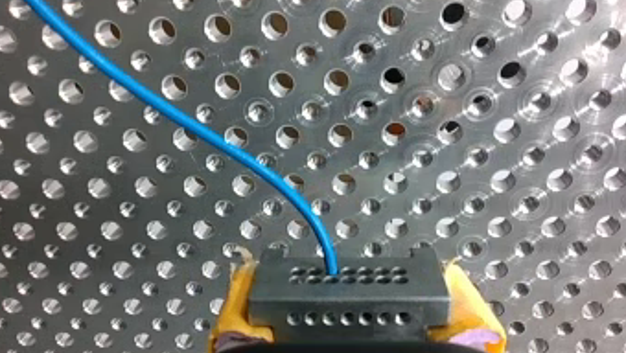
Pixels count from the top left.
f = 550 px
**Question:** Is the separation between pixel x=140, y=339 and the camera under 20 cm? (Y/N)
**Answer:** N

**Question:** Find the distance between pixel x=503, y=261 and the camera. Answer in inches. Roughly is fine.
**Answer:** The depth is 9 in.

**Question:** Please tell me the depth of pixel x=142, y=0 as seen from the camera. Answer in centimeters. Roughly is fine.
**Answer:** 20 cm.

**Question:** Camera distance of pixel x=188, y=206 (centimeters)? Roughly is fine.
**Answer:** Estimated at 23 cm.

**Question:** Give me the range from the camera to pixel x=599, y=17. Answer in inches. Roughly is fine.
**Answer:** Close to 7 in.

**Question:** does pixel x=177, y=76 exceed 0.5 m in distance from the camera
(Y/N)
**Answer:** N

